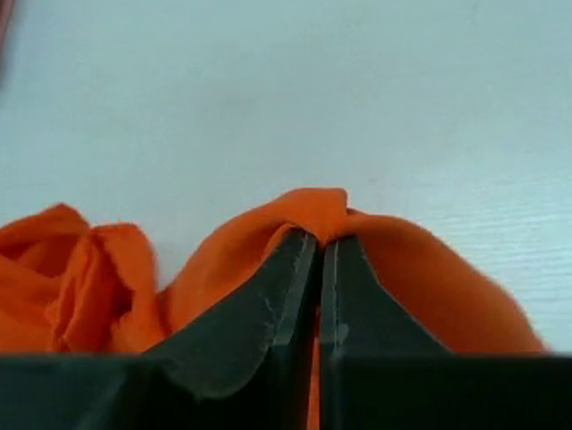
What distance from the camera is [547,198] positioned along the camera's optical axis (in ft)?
1.422

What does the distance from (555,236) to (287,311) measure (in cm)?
37.0

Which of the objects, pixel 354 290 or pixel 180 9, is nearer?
pixel 354 290

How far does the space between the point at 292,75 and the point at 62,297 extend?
253mm

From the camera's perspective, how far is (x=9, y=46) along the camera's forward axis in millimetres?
781

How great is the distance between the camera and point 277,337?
8.9cm

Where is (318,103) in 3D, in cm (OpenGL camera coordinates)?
(2.7, 9.2, -54.8)

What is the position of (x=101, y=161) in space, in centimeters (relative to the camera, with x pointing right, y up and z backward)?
(-17.2, 5.2, -64.8)

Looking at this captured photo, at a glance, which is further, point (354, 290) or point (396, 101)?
point (396, 101)

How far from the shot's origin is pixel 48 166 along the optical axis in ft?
2.238

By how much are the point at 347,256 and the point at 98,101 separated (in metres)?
0.600

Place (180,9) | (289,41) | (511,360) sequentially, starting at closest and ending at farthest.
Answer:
(511,360), (289,41), (180,9)

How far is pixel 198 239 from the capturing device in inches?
22.17

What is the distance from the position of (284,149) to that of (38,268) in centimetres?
20.5

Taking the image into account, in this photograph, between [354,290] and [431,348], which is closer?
[431,348]

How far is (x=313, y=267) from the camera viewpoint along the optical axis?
125 mm

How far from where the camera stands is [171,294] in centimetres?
48.2

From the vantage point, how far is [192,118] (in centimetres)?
61.0

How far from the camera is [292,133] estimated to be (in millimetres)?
550

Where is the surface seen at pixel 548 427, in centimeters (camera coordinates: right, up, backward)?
(1.3, -1.1, -3.3)

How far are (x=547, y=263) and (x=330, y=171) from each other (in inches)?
7.08

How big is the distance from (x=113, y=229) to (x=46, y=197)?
0.200 meters

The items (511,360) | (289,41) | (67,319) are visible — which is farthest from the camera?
(289,41)
